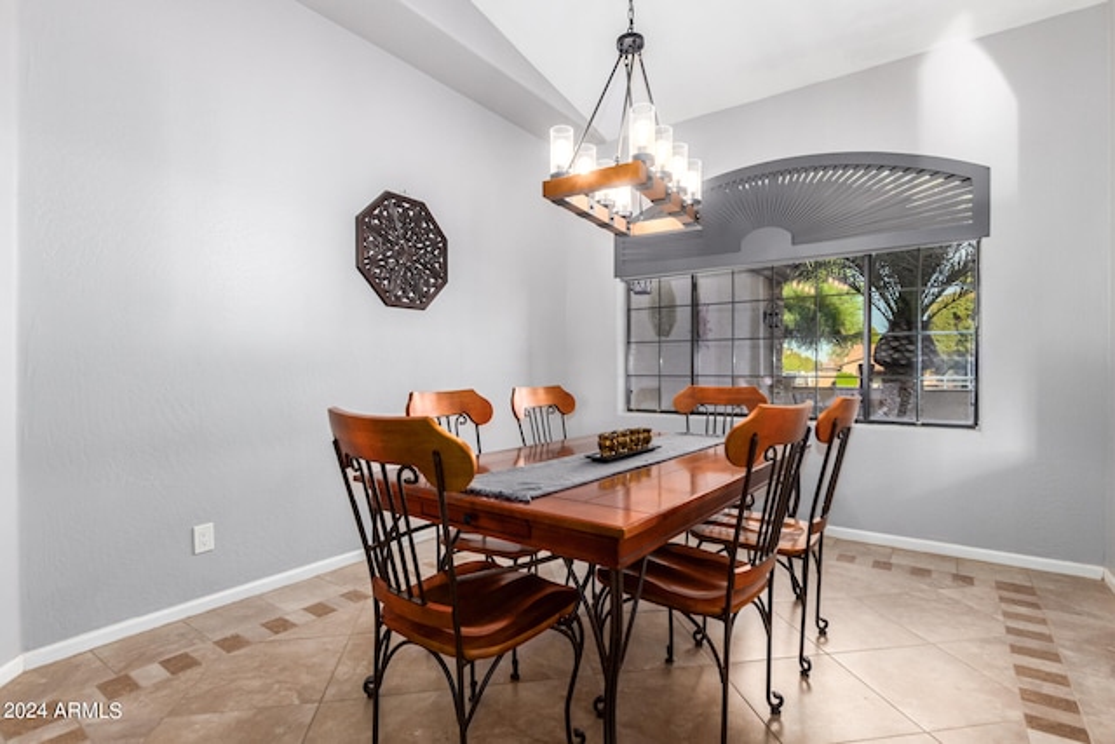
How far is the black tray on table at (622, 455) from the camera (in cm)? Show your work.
Edges: (585, 458), (658, 447)
True size ≈ 28.3 cm
Size in the image = √((658 − 585)² + (458 − 447)²) = 74 px
Focal length ≈ 550 px
Distance from the camera = focal length × true size / size in the image = 550 × 28.3 / 74 = 210.3 cm
